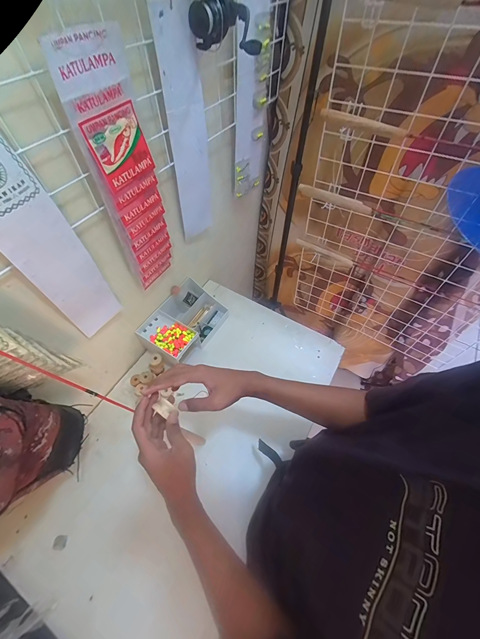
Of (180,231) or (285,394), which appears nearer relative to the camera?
(285,394)

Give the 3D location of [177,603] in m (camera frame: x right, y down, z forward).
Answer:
(-0.124, 0.558, 0.541)

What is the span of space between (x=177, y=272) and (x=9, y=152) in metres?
0.440

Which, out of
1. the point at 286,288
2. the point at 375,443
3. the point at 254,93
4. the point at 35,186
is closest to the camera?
the point at 375,443

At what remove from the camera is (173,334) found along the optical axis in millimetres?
719

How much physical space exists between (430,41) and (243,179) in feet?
1.525

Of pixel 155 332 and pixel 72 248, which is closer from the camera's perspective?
pixel 72 248

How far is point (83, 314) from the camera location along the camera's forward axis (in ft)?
1.749

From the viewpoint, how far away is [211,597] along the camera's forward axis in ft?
1.032

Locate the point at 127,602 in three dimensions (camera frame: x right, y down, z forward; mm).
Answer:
(-212, 536, 522)

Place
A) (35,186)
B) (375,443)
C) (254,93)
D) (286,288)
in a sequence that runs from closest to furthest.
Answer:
(375,443)
(35,186)
(254,93)
(286,288)

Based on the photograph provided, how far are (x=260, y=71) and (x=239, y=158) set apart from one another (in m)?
0.183

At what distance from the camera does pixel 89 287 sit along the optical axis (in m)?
0.499

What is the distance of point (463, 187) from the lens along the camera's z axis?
0.539 m

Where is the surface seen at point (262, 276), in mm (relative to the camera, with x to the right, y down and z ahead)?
(111, -214, 1304)

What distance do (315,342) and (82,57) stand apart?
2.428 feet

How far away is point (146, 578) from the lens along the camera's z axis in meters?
0.554

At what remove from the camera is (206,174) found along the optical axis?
0.628 meters

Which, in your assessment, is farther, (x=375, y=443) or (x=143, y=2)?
(x=143, y=2)

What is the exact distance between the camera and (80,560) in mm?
545

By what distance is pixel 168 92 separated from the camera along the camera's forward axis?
0.454 m

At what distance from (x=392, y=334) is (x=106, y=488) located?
3.296 ft

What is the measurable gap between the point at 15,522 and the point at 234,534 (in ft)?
1.508
